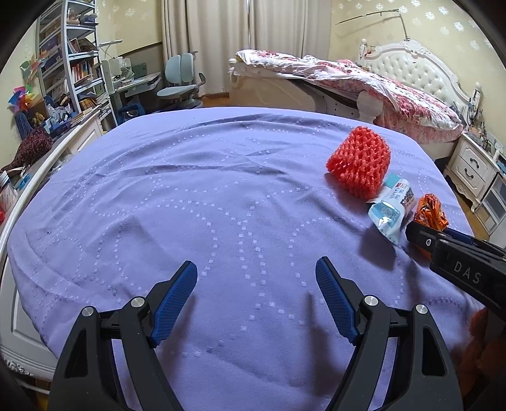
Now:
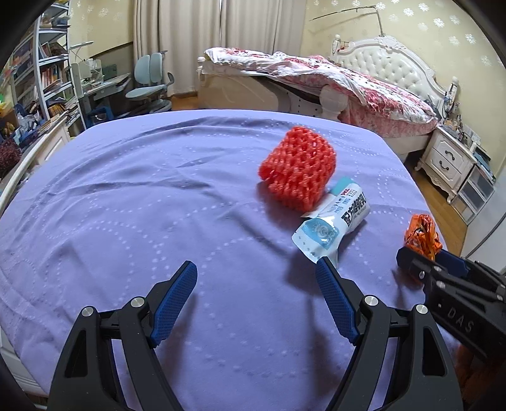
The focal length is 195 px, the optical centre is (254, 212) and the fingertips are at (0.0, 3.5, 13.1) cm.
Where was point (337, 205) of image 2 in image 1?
[395, 194]
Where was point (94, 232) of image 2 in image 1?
[163, 209]
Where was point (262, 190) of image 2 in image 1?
[329, 180]
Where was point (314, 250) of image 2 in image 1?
[383, 227]
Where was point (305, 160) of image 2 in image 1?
[369, 154]
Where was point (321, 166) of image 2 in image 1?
[381, 161]
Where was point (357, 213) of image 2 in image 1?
[408, 203]
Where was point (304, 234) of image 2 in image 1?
[373, 214]
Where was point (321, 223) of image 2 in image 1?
[385, 206]
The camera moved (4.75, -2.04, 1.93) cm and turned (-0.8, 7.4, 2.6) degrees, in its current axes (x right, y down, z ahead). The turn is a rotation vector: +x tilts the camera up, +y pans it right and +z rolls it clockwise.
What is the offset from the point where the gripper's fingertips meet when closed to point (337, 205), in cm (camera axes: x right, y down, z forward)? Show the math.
Same point in image 1: (395, 194)
Lens distortion: too large to triangulate
Depth by eye ≈ 14.4 cm
Right of the camera ≈ 6.6 cm
Down from the camera ≈ -0.5 cm
From the fingertips = (right, down, depth) − fingertips = (6.6, -0.5, 14.4) − (0.0, 3.5, 13.1) = (6.6, -4.0, 1.3) cm
Between the fingers? no
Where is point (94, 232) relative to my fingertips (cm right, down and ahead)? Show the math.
Same point in image 1: (163, 209)
Lens distortion: too large to triangulate
Depth by eye ≈ 14.2 cm
Right of the camera ≈ -15.8 cm
Down from the camera ≈ 2.0 cm
From the fingertips = (right, down, depth) − fingertips = (-15.8, 2.0, 14.2) − (0.0, 3.5, 13.1) = (-15.8, -1.5, 1.1) cm
Between the fingers? no
